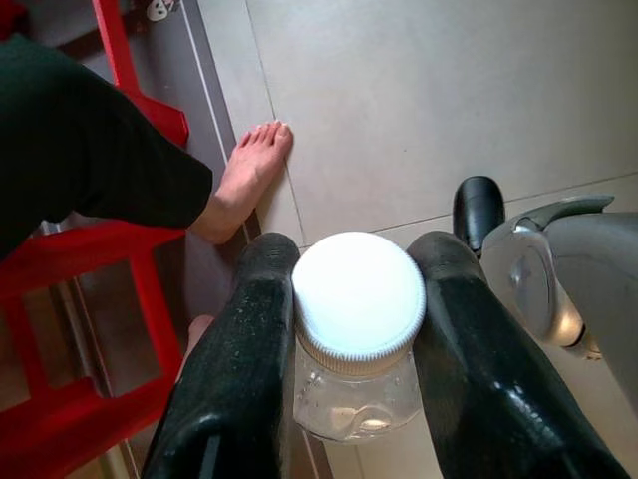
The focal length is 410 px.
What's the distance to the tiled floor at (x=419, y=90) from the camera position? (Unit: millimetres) 634
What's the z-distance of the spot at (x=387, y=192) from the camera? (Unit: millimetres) 662
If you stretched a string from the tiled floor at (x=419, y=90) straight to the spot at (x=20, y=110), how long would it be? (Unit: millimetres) 523
